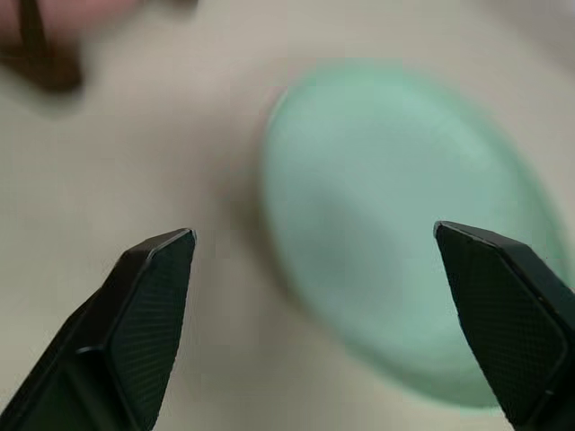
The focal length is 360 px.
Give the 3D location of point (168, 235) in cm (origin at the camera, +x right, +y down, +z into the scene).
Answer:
(-3.0, 0.5, 9.2)

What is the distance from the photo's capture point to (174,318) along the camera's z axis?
8.3cm

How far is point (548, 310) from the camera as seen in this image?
60 mm

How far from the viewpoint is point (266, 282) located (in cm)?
15.0

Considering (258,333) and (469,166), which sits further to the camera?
(469,166)

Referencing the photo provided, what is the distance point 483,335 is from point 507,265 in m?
0.02

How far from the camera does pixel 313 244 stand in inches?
6.63

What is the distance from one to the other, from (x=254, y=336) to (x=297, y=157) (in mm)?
97

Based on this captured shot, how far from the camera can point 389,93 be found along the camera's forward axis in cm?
23.7

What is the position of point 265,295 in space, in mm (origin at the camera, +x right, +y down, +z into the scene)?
(-7, 33, 146)

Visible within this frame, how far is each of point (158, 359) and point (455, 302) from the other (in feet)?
0.24

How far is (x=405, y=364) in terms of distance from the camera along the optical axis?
0.485 feet

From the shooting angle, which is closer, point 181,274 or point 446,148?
point 181,274

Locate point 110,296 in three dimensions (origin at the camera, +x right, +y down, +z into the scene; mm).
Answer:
(-31, 15, 63)

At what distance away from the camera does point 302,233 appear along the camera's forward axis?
0.17 m

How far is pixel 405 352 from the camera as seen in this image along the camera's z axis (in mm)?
151

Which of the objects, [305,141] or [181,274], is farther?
[305,141]

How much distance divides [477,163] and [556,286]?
0.680 feet

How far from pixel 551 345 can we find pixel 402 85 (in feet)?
0.72

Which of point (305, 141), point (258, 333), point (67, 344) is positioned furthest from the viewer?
point (305, 141)

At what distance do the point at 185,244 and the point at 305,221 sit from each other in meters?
0.09

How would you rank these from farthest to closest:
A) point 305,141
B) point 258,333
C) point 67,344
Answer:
point 305,141, point 258,333, point 67,344

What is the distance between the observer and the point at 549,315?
0.06 m
